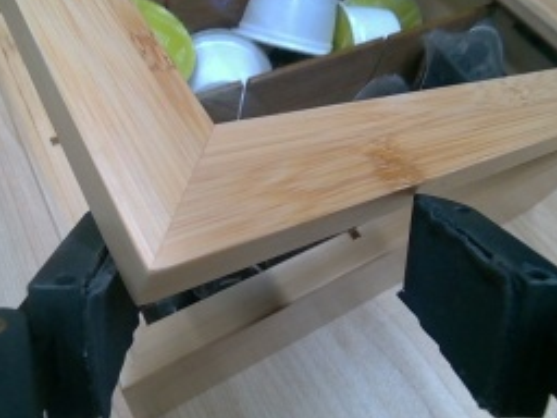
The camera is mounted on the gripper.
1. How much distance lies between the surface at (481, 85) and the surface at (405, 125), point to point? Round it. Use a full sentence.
The real-world distance between the surface at (481, 85) and the surface at (405, 125) is approximately 5 cm.
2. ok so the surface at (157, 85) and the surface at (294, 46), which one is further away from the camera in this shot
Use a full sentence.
Of the pair the surface at (157, 85) and the surface at (294, 46), the one farther out is the surface at (294, 46).
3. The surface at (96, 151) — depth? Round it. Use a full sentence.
The camera sees the surface at (96, 151) at a depth of 8 cm.
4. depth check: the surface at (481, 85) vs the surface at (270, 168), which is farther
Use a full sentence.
Comparing the surface at (481, 85) with the surface at (270, 168), the object at greater depth is the surface at (481, 85).
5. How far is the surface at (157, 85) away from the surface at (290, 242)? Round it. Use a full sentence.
distance from the surface at (157, 85) to the surface at (290, 242) is roughly 4 cm
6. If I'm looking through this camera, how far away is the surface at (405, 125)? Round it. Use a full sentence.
The range from the camera to the surface at (405, 125) is 11 cm.
